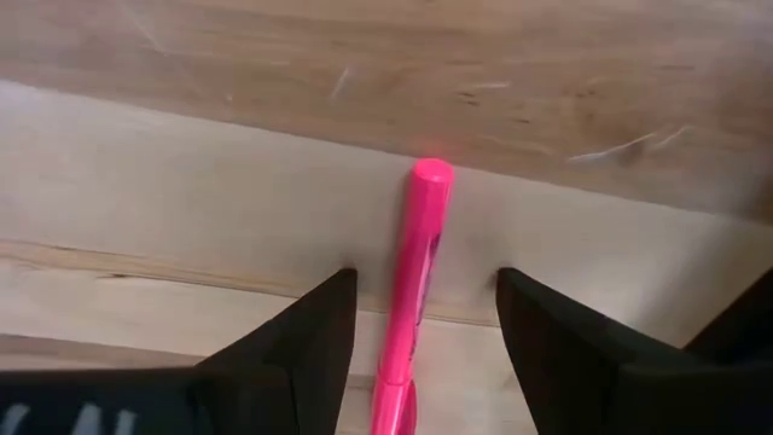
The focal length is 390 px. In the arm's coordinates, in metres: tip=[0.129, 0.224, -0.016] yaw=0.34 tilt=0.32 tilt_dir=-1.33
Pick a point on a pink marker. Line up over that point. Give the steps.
Pink marker: at (411, 303)
Where the gripper would land: (431, 283)
Gap right in the image ≈ -0.006 m
Gap up in the image ≈ -0.001 m
Image right, in the arm's axes = (cos(yaw), sin(yaw)) = (cos(0.34), sin(0.34)) = (0.943, 0.333)
Image up, in the arm's axes = (-sin(yaw), cos(yaw)) = (-0.333, 0.943)
Move = gap right × image right + gap up × image up = -0.006 × (0.943, 0.333) + (-0.001) × (-0.333, 0.943) = (-0.005, -0.003) m
Target = tip + move = (0.129, 0.224) + (-0.005, -0.003) = (0.124, 0.221) m
Distance to move = √((-0.005)² + (-0.003)²) = 0.006 m
Lined up already (within 0.02 m)? 0.006 < 0.02, so yes
